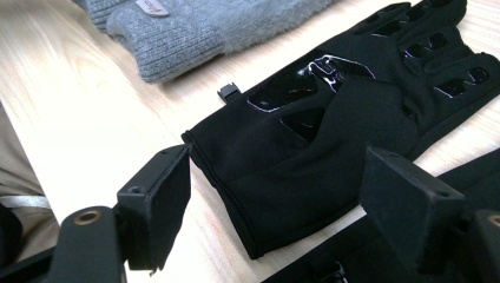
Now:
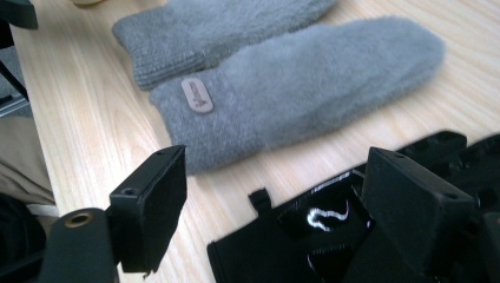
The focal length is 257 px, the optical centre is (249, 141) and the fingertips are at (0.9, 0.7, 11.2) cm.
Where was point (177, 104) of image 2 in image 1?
[132, 12]
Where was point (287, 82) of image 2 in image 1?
out of view
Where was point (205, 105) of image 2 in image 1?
[161, 12]
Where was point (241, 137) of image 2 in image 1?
[200, 33]
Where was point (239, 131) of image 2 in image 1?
[198, 28]
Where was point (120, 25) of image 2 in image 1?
out of view
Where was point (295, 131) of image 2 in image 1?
[251, 23]
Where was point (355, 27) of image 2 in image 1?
out of view
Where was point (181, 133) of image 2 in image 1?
[138, 31]
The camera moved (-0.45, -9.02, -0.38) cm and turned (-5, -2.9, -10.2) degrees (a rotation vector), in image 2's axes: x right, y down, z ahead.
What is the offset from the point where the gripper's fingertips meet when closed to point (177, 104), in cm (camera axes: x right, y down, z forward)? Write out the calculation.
Match in image 1: (132, 12)
Lens distortion: small
Without the rotation = (132, 12) rotated by (5, 2.9, 10.2) degrees = (169, -33)
Parallax in y = -33 - 104 = -137 px
Pixels from centre = -33 - 141 = -174 px
Depth = (focal length * move down - pixels from centre * move ahead) / parallax = (257 * (-9.02) - (-174) * (-0.38)) / (-137) = (-2318.14 - 66.12) / (-137) = -2384.26 / (-137) = 17.4 cm
Right of the camera = (x - centre x) * depth / focal length = (177 - 249) * 17.4 / 257 = -4.9 cm
Down from the camera = (y - centre y) * depth / focal length = (104 - 141) * 17.4 / 257 = -2.5 cm
From the fingertips = (right, down, depth) - fingertips = (-4.9, -2.5, 17.4) - (0.9, 0.7, 11.2) = (-5.8, -3.2, 6.2) cm
Between the fingers? no
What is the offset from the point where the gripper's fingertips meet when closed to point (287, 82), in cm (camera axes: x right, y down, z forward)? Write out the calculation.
Match in image 1: out of view, so can't triangulate
Depth by eye ~ 18.1 cm
Right of the camera = (x - centre x) * depth / focal length = (287 - 249) * 18.1 / 257 = 2.7 cm
Down from the camera = (y - centre y) * depth / focal length = (82 - 141) * 18.1 / 257 = -4.2 cm
From the fingertips = (right, down, depth) - fingertips = (2.7, -4.2, 18.1) - (0.9, 0.7, 11.2) = (1.8, -4.9, 6.9) cm
Between the fingers? no
